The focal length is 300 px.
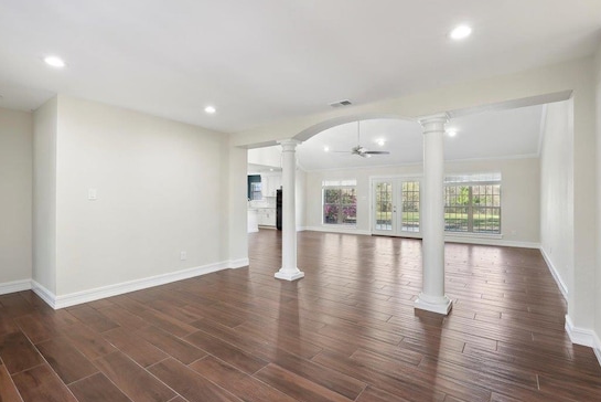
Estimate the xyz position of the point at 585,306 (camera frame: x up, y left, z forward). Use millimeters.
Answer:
(-885, -2387, 2567)

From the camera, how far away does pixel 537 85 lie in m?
2.76

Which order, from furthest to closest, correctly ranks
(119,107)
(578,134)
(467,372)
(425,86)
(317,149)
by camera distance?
1. (317,149)
2. (119,107)
3. (425,86)
4. (578,134)
5. (467,372)

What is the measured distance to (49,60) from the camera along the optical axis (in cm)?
254

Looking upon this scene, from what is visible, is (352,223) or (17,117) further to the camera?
(352,223)

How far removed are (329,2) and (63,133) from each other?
3.31m

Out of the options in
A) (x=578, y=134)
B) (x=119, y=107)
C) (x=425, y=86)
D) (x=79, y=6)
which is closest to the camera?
(x=79, y=6)

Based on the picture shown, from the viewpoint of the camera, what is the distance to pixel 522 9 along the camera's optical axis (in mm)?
1928

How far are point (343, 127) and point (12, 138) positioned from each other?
6.57 meters

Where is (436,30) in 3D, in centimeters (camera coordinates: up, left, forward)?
(122, -97, 216)

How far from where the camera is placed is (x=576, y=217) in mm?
2574

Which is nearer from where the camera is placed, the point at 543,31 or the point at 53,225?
the point at 543,31

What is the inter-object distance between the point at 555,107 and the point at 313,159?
6797 millimetres

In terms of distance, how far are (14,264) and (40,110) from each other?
2.04 m

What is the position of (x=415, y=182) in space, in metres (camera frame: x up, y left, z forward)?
(0.58, -3.65, 9.65)

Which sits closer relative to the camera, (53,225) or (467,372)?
(467,372)

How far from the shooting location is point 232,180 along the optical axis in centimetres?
533

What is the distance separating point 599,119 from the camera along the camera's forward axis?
2.36 meters

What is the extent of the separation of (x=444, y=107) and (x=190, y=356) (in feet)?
11.2

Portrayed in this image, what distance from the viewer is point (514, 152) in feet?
25.8

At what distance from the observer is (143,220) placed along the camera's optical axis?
13.6ft

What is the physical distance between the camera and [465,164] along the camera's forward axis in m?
8.64

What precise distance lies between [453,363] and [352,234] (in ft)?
26.8
